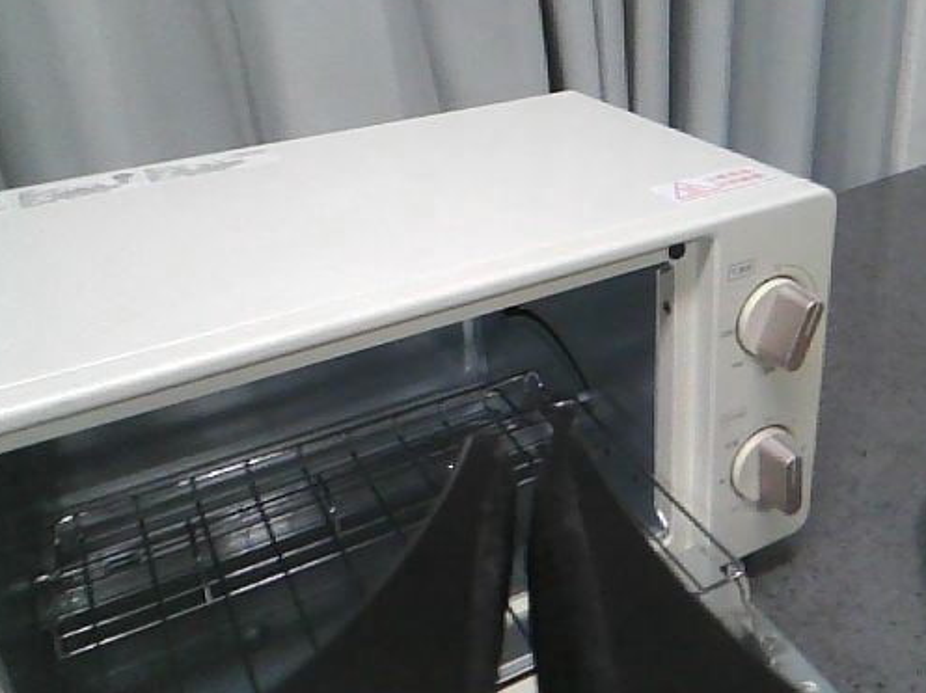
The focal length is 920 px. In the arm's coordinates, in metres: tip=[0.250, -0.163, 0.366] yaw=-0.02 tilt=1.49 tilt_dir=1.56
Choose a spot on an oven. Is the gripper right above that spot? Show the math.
Oven: pixel (215, 375)
Spot straight below the gripper: below the picture
Gap right in the picture ≈ -0.092 m
Gap up in the picture ≈ 0.139 m
Picture right, in the arm's axes = (cos(yaw), sin(yaw)) = (cos(-0.02), sin(-0.02)) = (1.000, -0.020)
Picture up, in the arm's axes = (-sin(yaw), cos(yaw)) = (0.020, 1.000)
Move = gap right * picture right + gap up * picture up = -0.092 * (1.000, -0.020) + 0.139 * (0.020, 1.000) = (-0.089, 0.141) m
Goal = tip + move = (0.250, -0.163) + (-0.089, 0.141) = (0.161, -0.022) m
Length of the move = sqrt((-0.089)^2 + 0.141^2) = 0.167 m
Lined up (within 0.02 m)? 0.167 >= 0.02, so no
